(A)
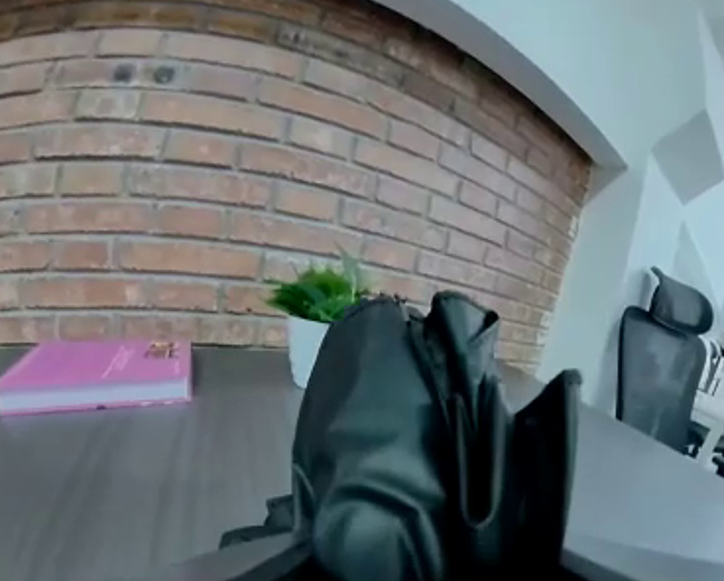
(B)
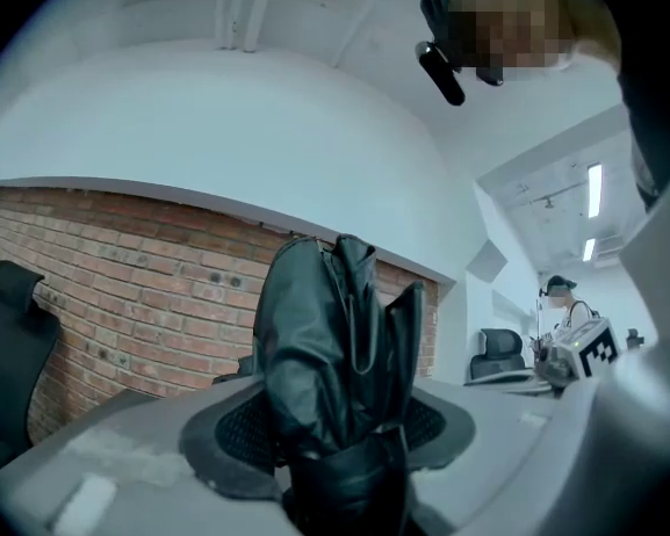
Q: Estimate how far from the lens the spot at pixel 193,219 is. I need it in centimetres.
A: 50.0 cm
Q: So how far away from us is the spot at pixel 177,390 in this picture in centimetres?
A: 34.7 cm
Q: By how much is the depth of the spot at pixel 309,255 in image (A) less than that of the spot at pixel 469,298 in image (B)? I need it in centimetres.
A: 25.4 cm
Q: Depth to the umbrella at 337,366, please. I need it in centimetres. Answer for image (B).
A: 7.9 cm
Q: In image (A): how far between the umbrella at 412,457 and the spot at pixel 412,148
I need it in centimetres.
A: 60.6 cm
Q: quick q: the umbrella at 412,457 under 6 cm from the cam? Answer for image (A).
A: no
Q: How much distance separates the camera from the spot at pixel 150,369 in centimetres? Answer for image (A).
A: 31.3 cm
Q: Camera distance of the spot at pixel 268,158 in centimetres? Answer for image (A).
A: 49.5 cm
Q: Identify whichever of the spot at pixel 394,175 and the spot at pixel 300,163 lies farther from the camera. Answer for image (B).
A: the spot at pixel 394,175
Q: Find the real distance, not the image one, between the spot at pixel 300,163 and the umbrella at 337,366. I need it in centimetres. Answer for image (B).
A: 68.8 cm
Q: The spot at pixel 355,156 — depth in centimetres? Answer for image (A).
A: 54.4 cm
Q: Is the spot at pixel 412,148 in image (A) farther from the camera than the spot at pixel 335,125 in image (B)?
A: no
